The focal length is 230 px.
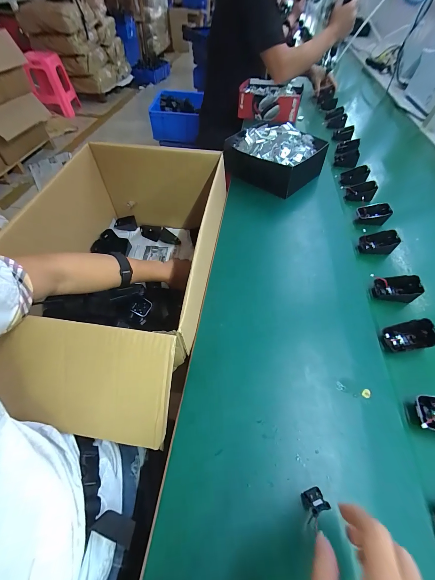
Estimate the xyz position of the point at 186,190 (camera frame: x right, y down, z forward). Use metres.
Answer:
(-0.091, -0.297, 0.696)

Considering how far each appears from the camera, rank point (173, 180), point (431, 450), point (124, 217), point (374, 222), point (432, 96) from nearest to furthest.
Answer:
point (431, 450), point (374, 222), point (173, 180), point (124, 217), point (432, 96)

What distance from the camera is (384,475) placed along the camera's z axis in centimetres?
28.7

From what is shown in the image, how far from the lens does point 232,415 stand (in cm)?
33.2

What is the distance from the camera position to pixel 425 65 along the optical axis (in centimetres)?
110.0

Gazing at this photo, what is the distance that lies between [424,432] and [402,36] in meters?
2.152

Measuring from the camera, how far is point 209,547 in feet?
0.888

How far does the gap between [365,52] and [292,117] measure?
1.573 m

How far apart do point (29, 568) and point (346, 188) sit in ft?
2.869

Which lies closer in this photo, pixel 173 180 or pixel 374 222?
pixel 374 222

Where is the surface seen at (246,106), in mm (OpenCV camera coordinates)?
(117, -741, 944)

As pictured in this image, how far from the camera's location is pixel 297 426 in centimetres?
31.2

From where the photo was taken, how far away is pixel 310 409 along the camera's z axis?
324mm

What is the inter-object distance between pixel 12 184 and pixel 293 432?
2.592 meters

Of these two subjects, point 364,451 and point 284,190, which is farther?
point 284,190

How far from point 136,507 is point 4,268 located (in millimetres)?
382

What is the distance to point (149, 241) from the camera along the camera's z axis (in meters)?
0.776

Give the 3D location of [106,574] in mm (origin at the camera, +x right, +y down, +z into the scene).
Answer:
(-139, 356, 292)

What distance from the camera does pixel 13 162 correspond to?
1.873 m

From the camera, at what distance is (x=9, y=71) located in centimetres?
164.0

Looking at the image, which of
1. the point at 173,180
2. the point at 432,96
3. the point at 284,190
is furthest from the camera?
the point at 432,96

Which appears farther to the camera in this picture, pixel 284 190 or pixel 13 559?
pixel 284 190

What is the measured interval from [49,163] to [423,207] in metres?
2.810
